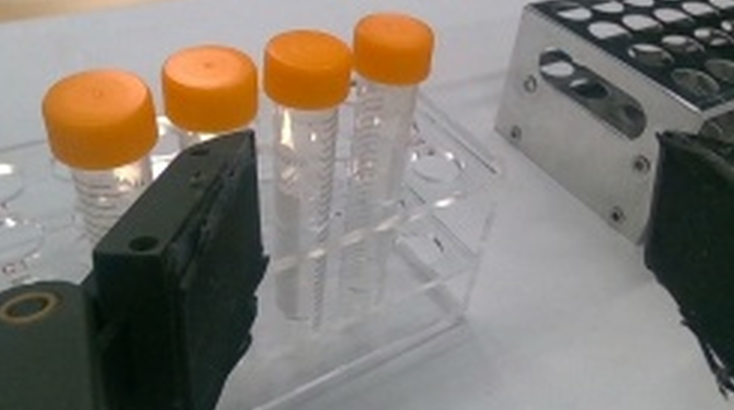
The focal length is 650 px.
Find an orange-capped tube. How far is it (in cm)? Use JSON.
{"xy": [97, 106], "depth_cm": 12.7}
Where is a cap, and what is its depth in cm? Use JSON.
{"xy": [211, 70], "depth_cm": 14.1}
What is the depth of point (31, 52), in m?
0.366
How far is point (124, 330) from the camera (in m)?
0.069
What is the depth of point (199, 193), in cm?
8.0
